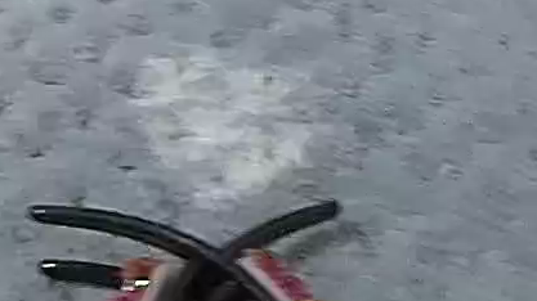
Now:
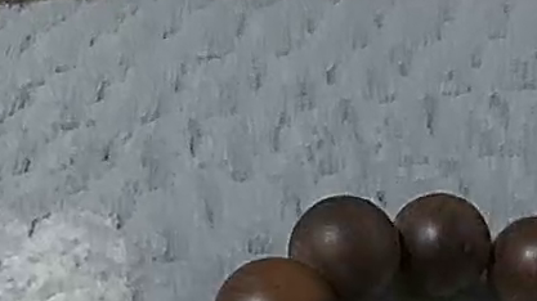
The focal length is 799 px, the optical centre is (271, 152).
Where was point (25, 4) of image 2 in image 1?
out of view
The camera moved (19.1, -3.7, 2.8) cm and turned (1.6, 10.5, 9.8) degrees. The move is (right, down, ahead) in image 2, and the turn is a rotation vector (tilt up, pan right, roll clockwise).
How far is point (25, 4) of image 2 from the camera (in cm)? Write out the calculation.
In image 1: out of view, so can't triangulate
Depth ≈ 20.1 cm
